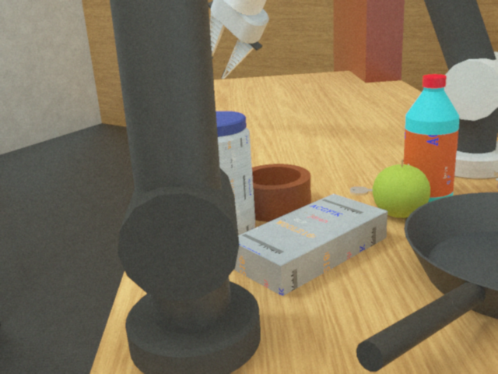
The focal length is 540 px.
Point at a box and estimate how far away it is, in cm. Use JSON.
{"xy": [309, 242], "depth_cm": 59.5}
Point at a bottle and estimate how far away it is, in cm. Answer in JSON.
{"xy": [433, 136], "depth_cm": 71.4}
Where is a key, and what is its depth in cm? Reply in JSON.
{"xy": [359, 191], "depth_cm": 81.1}
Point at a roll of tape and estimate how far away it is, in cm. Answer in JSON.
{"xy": [280, 195], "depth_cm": 72.4}
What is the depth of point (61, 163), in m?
3.59
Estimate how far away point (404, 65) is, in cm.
290.9
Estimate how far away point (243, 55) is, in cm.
105.7
